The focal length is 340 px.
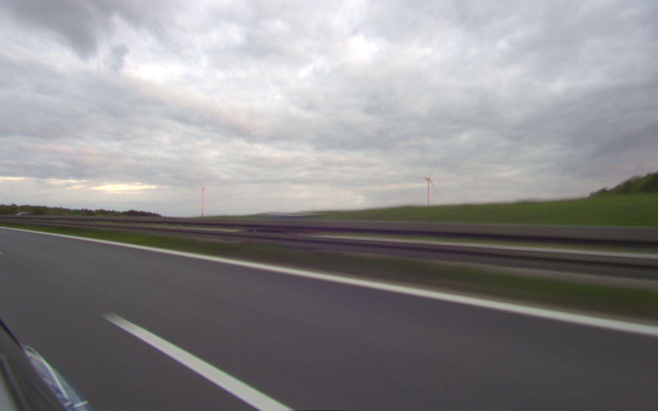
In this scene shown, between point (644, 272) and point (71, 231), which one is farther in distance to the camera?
point (71, 231)

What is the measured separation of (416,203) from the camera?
30.3m

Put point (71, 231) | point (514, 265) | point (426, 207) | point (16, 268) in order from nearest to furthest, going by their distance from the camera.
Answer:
1. point (514, 265)
2. point (16, 268)
3. point (71, 231)
4. point (426, 207)

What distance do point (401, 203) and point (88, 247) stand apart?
23.8 meters

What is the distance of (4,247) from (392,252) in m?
17.2

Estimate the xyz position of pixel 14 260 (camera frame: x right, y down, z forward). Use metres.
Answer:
(-9.61, 1.69, 10.63)

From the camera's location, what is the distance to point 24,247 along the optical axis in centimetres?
1437

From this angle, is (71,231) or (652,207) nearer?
(652,207)

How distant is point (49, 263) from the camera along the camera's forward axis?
32.2 ft

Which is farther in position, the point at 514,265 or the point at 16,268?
the point at 16,268

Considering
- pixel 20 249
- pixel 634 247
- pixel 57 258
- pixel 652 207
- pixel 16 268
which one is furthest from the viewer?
pixel 652 207

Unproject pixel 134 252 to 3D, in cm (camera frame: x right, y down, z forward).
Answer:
(-660, 165, 1192)

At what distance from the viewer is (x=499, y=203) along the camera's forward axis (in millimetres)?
25284

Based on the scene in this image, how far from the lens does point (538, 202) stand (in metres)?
24.1

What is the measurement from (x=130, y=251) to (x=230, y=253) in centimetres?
419

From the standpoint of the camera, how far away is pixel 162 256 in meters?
11.1

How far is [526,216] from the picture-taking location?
21643 millimetres

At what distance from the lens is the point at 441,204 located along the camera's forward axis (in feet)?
96.3

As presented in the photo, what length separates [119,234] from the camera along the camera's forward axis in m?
19.1

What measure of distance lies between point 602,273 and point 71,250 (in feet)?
52.5

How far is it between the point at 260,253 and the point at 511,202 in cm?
2149

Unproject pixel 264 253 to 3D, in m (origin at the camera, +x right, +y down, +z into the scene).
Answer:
(-1.95, 1.57, 11.18)

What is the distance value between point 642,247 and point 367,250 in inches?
194
